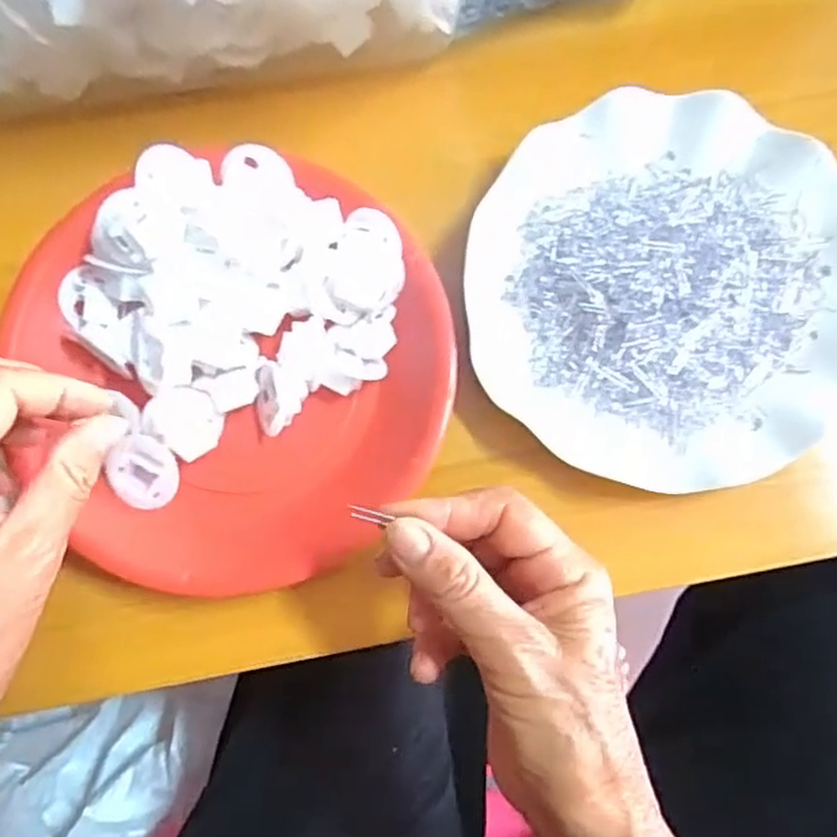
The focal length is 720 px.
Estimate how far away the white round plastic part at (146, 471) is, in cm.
31.1
